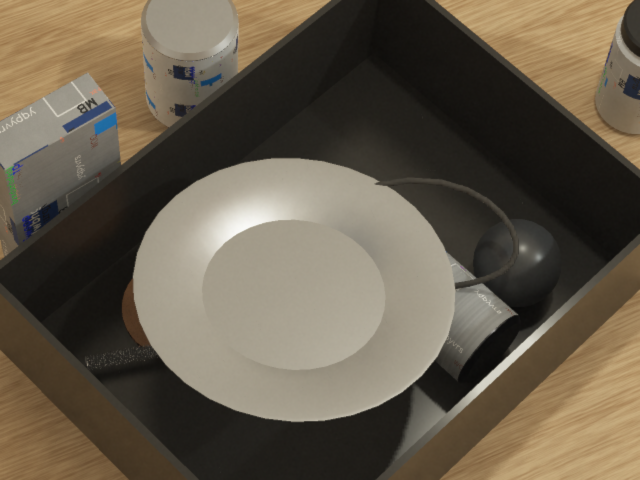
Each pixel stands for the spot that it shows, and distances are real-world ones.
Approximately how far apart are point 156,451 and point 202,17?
356 millimetres

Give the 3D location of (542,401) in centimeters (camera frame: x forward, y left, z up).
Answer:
(139.0, -16.6, -12.1)

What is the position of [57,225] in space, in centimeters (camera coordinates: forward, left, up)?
(130.8, 18.5, 1.0)

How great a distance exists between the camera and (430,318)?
4.283 feet

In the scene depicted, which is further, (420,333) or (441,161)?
(441,161)

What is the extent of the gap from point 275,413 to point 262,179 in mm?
203

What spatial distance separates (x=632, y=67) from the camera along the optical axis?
1.428 metres

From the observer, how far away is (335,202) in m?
1.365

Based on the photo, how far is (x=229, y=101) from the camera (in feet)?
4.539

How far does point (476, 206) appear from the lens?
1465 millimetres

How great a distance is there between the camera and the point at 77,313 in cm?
140.4

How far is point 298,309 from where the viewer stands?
51.67 inches

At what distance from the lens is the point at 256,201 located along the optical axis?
1.360m

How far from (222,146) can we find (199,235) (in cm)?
11.5

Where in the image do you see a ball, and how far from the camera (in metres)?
[528, 266], 1.371 metres

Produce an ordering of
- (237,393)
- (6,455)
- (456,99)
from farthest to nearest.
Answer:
(456,99)
(6,455)
(237,393)

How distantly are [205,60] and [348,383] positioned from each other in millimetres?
286

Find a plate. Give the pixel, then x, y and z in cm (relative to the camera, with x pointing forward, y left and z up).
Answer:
(294, 289), at (132.3, 1.8, -3.5)
